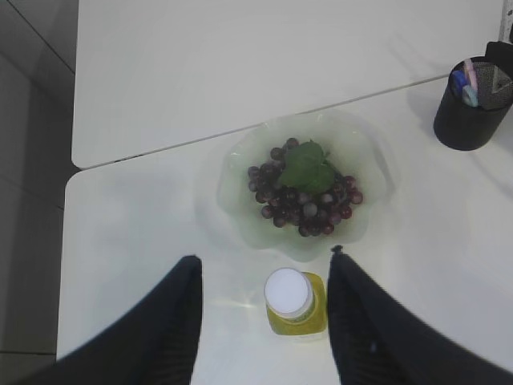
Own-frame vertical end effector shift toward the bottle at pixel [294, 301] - down
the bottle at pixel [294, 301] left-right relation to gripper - right
